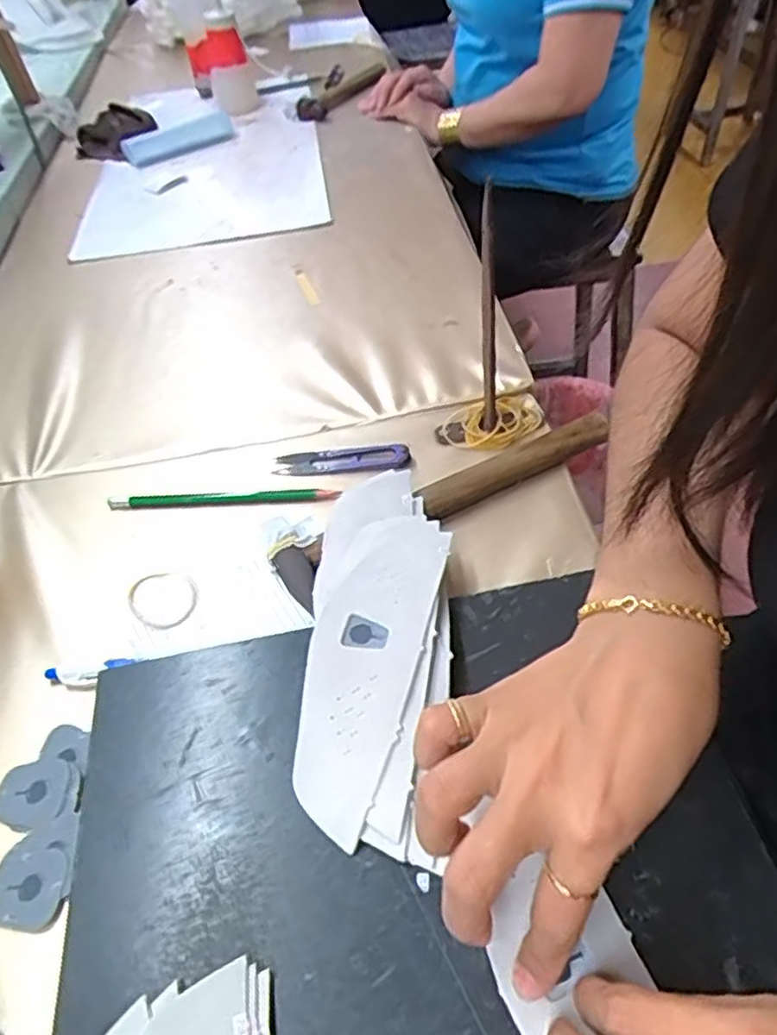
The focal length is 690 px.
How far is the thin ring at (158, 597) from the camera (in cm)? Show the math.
Endpoints: (127, 600), (198, 600)
Real size ~ 4.5 cm
Size in the image = 198 - 127 = 71 px
Distance from the camera = focal length * real size / size in the image = 690 * 4.5 / 71 = 43.7 cm
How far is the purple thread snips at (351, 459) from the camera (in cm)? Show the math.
Endpoints: (275, 469), (411, 455)
Real size ~ 10.1 cm
Size in the image = sqrt((411 - 275)**2 + (469 - 455)**2) = 137 px
Distance from the camera = focal length * real size / size in the image = 690 * 10.1 / 137 = 50.9 cm
